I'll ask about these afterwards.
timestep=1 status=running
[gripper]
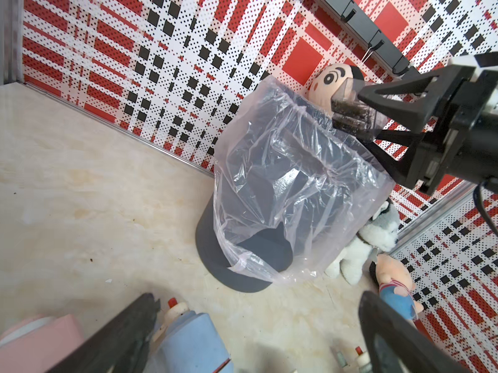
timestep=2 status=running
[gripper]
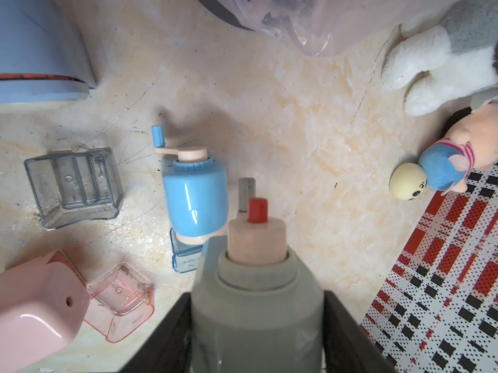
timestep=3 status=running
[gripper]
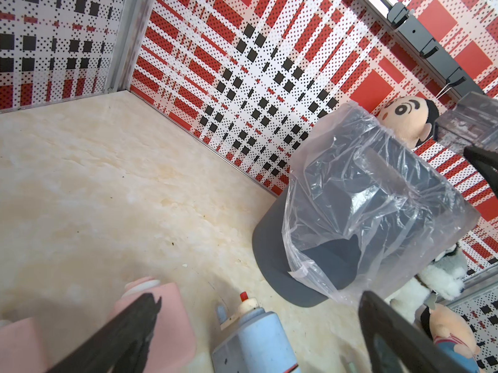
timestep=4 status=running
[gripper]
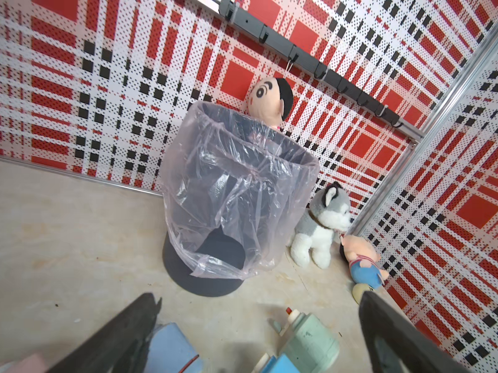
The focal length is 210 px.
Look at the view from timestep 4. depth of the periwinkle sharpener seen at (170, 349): 0.234 meters
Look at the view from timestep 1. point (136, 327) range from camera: 0.084 meters
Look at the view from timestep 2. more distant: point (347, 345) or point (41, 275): point (41, 275)
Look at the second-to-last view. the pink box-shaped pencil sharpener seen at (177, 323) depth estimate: 0.185 meters
